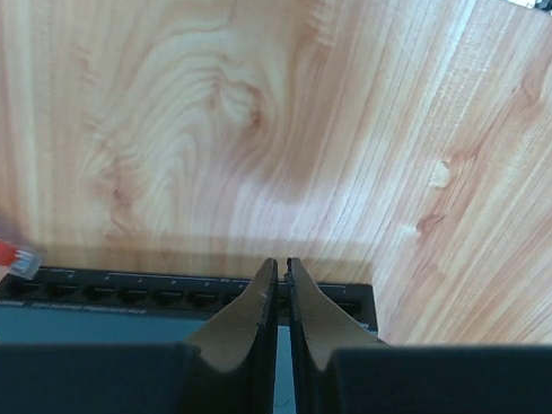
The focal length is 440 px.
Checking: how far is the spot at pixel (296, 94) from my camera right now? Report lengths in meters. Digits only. 0.144
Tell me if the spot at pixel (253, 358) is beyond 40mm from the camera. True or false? true
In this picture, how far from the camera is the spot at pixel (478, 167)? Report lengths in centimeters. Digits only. 15.2
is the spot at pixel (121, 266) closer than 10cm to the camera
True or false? false
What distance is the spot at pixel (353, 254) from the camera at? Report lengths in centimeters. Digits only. 17.7
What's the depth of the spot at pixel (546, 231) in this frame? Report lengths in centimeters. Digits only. 16.4
